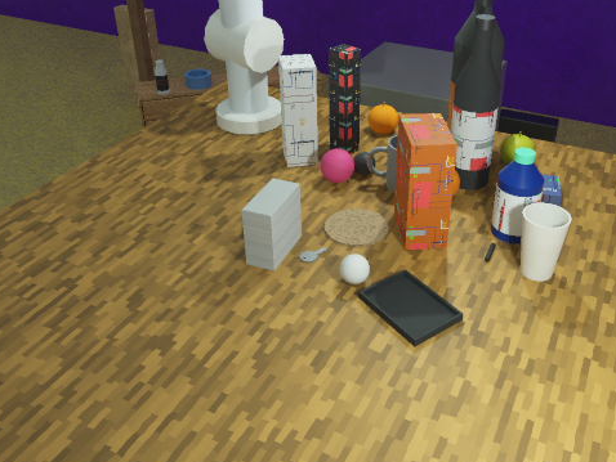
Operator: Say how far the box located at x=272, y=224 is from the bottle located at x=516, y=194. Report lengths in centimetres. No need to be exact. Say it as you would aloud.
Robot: Thirty-seven centimetres
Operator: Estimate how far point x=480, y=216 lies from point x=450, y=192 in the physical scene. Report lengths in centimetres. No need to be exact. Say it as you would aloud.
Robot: Fifteen centimetres
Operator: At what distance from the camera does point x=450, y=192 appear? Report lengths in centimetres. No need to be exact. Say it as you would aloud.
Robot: Ninety-five centimetres
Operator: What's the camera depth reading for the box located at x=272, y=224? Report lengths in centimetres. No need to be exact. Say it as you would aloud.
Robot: Ninety-three centimetres
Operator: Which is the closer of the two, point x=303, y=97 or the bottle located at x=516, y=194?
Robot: The bottle located at x=516, y=194
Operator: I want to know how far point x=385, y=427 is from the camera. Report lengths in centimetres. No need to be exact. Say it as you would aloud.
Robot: Seventy-four centimetres
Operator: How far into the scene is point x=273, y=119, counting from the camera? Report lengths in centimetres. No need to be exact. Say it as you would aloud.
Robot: One hundred thirty-six centimetres
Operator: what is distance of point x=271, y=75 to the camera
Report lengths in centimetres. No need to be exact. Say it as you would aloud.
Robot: Two hundred seventy-three centimetres
